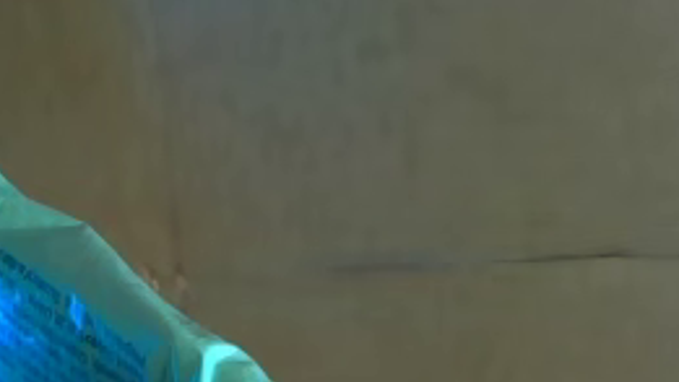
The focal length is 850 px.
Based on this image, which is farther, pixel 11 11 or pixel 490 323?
pixel 490 323

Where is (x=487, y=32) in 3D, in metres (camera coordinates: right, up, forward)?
(0.038, 0.042, 0.224)

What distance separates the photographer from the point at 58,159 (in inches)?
10.28

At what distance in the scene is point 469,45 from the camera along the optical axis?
22.7 centimetres

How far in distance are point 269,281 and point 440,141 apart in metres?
0.073

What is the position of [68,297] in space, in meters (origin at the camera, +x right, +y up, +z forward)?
(-0.034, -0.014, 0.105)

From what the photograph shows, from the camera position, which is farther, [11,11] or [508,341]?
[508,341]

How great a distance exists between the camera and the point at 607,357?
267 mm

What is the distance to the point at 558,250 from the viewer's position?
25.2 centimetres

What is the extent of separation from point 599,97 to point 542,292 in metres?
0.063

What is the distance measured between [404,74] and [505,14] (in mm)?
31

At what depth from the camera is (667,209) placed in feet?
0.792

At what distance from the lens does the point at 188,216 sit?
26.5cm

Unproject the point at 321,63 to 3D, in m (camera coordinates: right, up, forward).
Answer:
(-0.006, 0.036, 0.235)

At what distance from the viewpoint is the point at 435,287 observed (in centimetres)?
26.4

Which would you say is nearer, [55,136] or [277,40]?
[277,40]

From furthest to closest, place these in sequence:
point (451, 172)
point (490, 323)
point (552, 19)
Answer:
point (490, 323) > point (451, 172) > point (552, 19)

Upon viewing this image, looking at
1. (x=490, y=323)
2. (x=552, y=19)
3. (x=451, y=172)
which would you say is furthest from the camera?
(x=490, y=323)

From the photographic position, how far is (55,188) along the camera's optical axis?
0.266 m

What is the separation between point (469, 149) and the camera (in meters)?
0.241

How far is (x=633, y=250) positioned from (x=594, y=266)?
0.037ft

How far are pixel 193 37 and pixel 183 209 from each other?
57 mm

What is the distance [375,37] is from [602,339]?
0.114m
